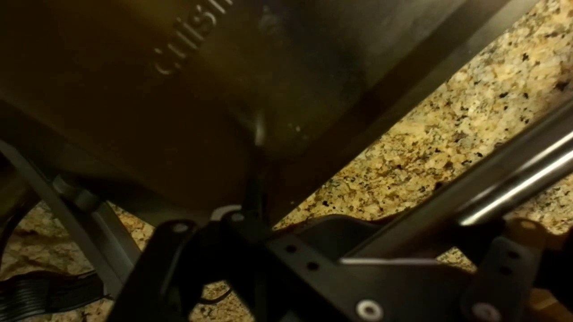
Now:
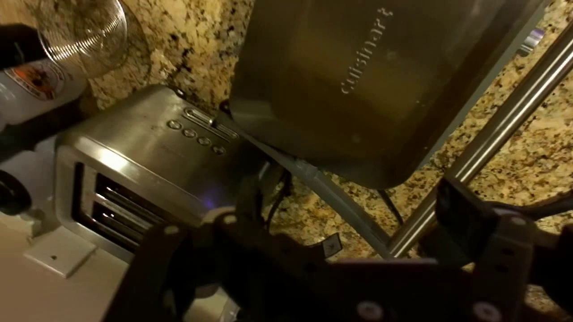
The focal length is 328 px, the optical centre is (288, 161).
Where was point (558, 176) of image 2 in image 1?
[409, 190]
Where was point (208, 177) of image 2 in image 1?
out of view
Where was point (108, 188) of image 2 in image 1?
out of view
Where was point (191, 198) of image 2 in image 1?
out of view
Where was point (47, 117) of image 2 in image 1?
out of view
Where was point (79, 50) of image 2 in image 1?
out of view
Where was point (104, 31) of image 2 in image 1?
out of view
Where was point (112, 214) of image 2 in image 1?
out of view
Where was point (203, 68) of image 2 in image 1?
out of view
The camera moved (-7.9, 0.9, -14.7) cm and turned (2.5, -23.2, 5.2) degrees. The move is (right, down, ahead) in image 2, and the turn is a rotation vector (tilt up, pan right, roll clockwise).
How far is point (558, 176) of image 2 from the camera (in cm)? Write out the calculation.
In image 1: (409, 190)
Lens distortion: small
Corrected for the turn = (409, 190) rotated by (-2.5, 23.2, -5.2) degrees = (604, 194)
Parallax in x = 604 - 558 = 46 px
Pixels from centre = 604 - 288 = 316 px
Depth = (focal length · move right - pixels from centre · move ahead) / parallax = (328 · (-7.9) - 316 · (-14.7)) / 46 = (-2591.2 - (-4645.2)) / 46 = 2054 / 46 = 44.7 cm
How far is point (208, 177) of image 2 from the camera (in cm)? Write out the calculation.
In image 1: out of view, so can't triangulate
Depth by eye ≈ 41.7 cm
